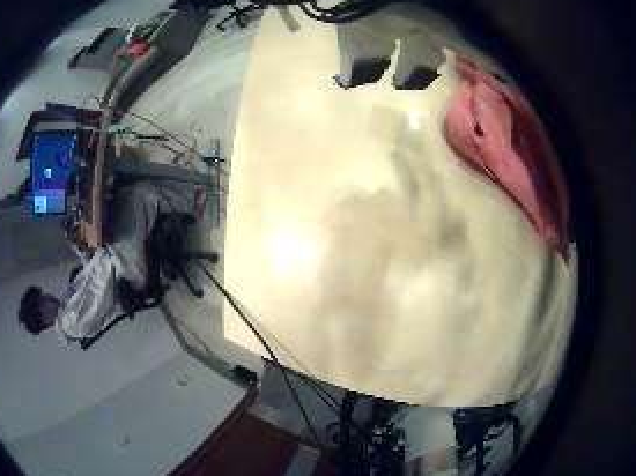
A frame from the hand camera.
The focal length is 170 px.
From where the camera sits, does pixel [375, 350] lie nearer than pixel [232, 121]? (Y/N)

Y

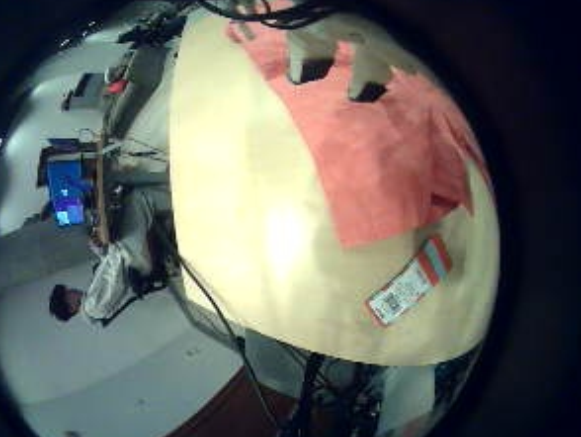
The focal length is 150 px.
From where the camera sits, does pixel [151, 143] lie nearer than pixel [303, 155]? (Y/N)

N

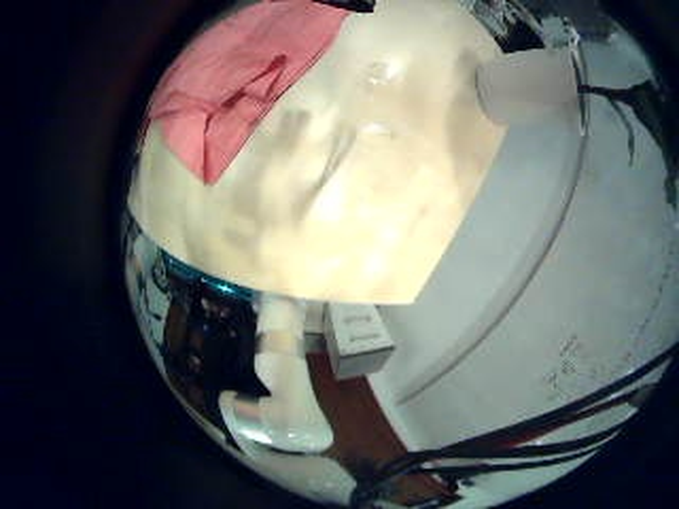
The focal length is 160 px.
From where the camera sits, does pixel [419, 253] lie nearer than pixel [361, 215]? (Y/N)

N

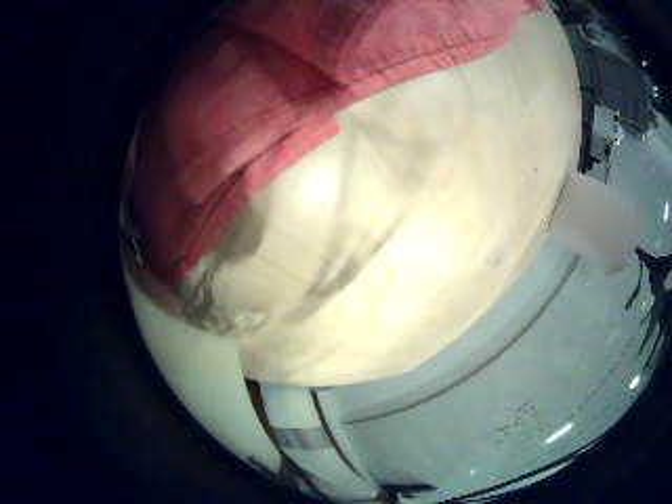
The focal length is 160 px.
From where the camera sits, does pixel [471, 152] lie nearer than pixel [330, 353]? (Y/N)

Y

